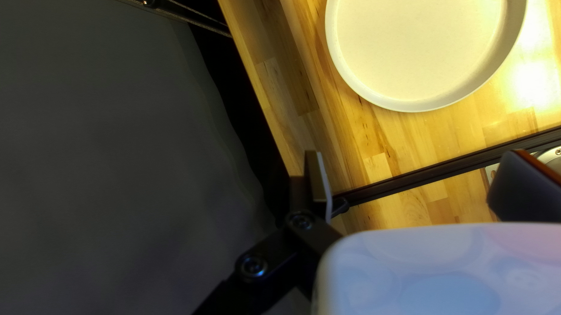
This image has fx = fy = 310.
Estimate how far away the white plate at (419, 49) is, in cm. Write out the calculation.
Actual size ≈ 22.5 cm
Edge pixels: (331, 56), (506, 56)
Size in pixels = 506 − 331 = 175 px
Depth = focal length × actual size ÷ size in pixels = 310 × 22.5 ÷ 175 = 39.9 cm
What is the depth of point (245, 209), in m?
0.592
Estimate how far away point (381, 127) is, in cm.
47.3
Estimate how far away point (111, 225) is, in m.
0.353
